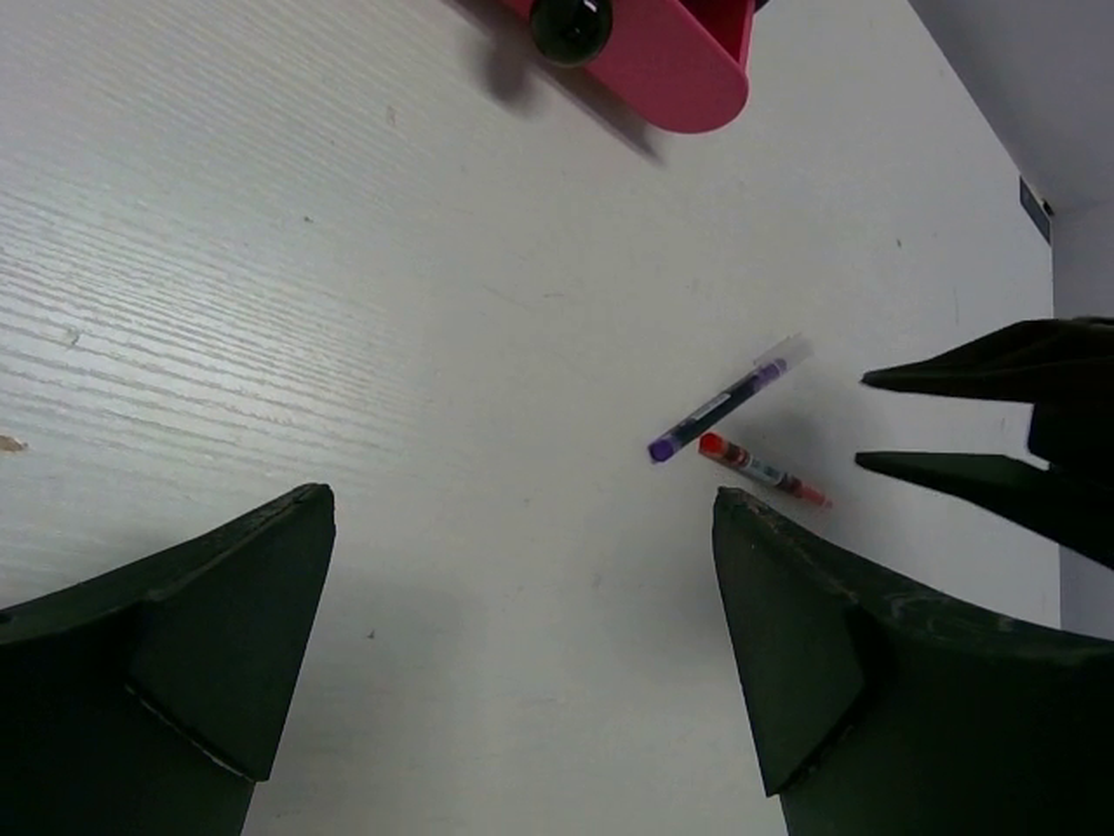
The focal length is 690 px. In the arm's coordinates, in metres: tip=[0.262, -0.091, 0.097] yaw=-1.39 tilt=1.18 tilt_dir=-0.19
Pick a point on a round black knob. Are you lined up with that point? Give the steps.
Round black knob: pixel (570, 30)
Where the gripper would land if it went straight down: (343, 509)
Offset right in the picture ≈ 0.054 m
Offset up in the picture ≈ 0.170 m
Picture right, in the arm's axes = (cos(yaw), sin(yaw)) = (cos(-1.39), sin(-1.39)) = (0.180, -0.984)
Picture up, in the arm's axes = (-sin(yaw), cos(yaw)) = (0.984, 0.180)
Move = offset right · picture right + offset up · picture up = 0.054 · (0.180, -0.984) + 0.170 · (0.984, 0.180) = (0.177, -0.023) m
New position = tip + move = (0.262, -0.091) + (0.177, -0.023) = (0.439, -0.114) m
Distance to move = √(0.177² + (-0.023)²) = 0.178 m
Lined up (within 0.02 m)? 0.178 ≥ 0.02, so no
